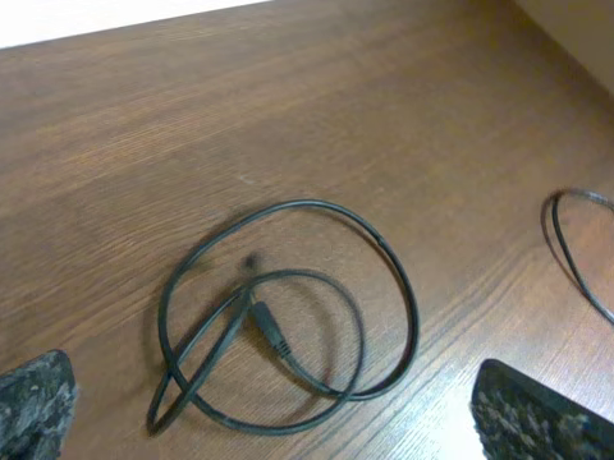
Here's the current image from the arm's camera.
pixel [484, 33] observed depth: 67.8 cm
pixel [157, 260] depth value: 29.8 cm
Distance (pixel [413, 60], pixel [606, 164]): 32.7 cm
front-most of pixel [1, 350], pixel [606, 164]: Pixel [1, 350]
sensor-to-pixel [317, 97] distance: 45.0 cm
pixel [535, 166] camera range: 54.8 cm
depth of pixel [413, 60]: 55.9 cm
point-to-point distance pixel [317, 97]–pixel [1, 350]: 36.0 cm
